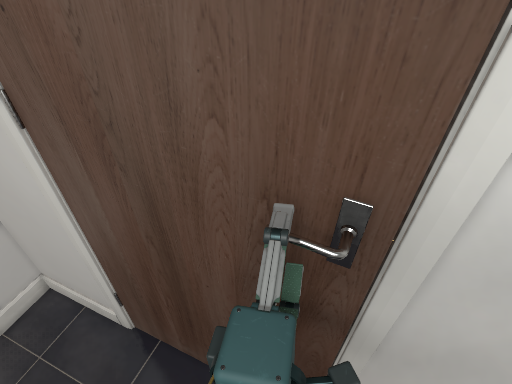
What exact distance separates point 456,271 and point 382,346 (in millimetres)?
288

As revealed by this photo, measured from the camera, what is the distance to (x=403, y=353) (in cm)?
63.6

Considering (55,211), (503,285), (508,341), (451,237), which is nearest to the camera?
(451,237)

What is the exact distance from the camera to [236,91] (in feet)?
1.366

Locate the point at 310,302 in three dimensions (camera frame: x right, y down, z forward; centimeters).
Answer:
(11.3, 23.0, 66.2)

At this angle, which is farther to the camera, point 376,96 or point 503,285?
point 503,285

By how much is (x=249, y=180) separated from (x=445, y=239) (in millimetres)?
284

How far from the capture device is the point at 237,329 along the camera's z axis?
30.1 cm

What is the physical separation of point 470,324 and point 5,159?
1106mm

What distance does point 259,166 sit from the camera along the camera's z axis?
482mm

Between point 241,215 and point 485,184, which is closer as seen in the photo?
point 485,184

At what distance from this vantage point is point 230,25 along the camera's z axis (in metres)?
0.364

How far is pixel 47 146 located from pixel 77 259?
0.557 metres

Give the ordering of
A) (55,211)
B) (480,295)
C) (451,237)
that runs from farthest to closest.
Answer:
(55,211) → (480,295) → (451,237)

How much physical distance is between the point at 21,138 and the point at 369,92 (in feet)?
2.461

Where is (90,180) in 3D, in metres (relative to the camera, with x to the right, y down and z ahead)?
(-0.380, -0.026, 0.731)

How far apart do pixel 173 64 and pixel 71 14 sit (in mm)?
170

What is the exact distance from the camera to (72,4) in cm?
44.0

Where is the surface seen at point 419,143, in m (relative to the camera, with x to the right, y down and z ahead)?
(0.184, -0.054, 0.358)

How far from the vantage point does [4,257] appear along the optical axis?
128.6 centimetres

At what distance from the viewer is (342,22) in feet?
1.032

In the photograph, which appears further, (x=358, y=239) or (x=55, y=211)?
(x=55, y=211)

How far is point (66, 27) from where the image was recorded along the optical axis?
47.1 centimetres
